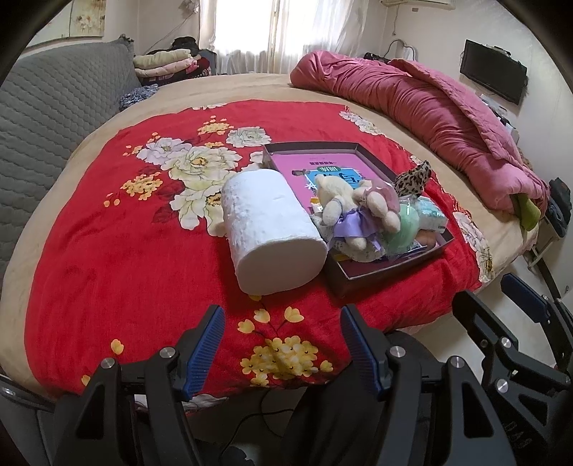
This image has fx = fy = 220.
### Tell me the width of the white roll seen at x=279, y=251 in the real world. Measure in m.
0.080 metres

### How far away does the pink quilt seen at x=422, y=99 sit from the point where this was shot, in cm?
55.9 centimetres

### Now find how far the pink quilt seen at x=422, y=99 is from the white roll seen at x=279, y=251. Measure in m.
0.863 metres

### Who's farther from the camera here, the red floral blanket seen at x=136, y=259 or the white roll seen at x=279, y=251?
the red floral blanket

